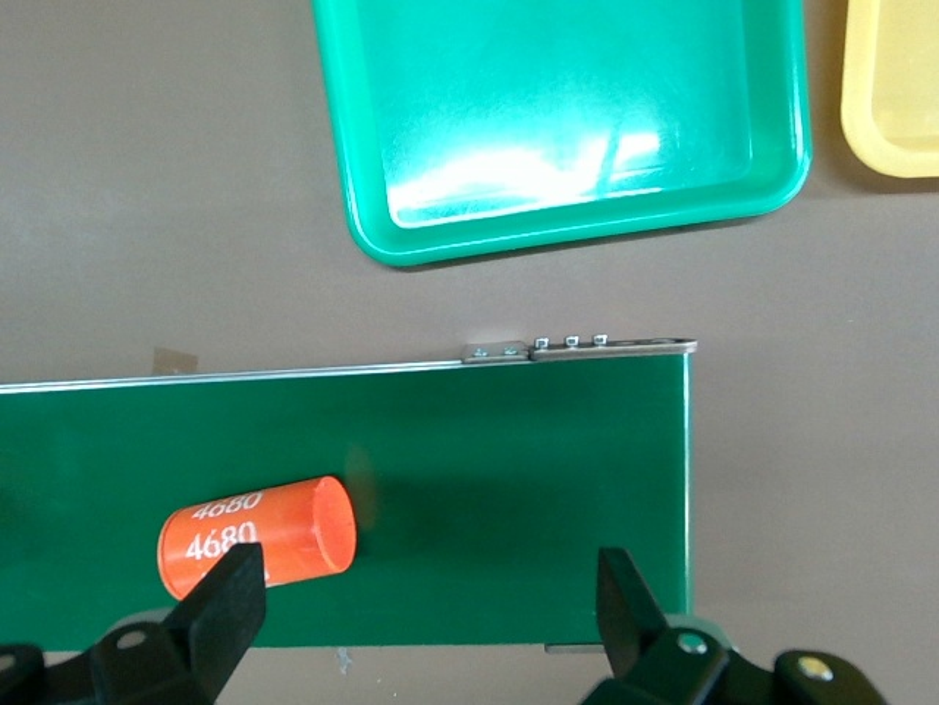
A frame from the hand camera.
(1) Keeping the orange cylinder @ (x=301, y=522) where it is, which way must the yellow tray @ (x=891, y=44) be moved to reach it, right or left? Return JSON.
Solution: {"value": "left"}
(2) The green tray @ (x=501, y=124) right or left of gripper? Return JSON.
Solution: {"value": "right"}
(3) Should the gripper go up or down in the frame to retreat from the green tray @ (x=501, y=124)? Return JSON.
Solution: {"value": "down"}
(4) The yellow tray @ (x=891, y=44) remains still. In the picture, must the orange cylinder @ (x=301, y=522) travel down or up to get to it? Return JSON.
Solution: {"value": "up"}
